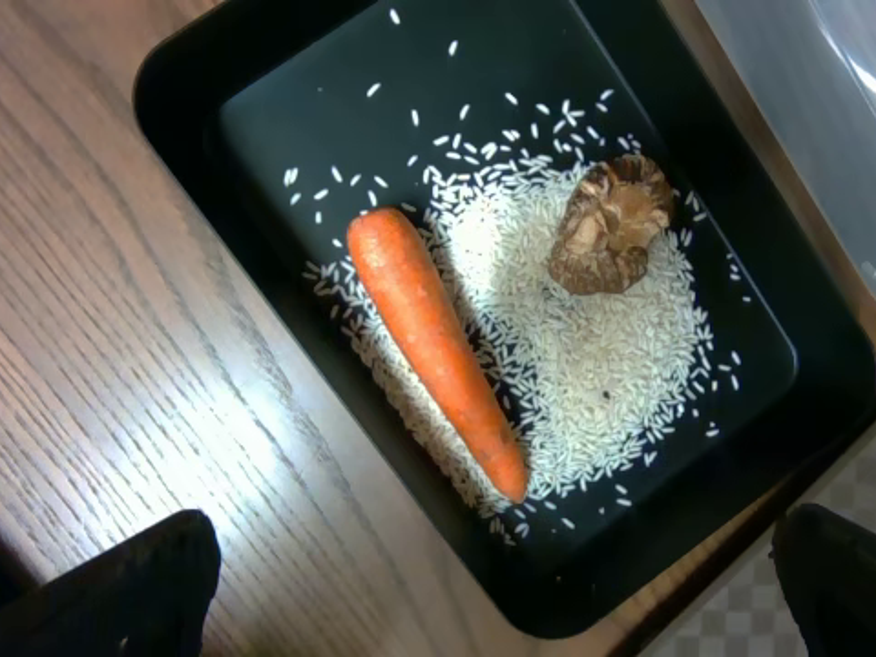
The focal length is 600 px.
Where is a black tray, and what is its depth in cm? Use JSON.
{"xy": [252, 106], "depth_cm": 24.6}
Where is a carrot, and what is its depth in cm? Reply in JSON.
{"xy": [387, 249], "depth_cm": 22.6}
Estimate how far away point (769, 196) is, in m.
0.244
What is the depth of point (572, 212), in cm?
24.5
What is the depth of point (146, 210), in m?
0.246
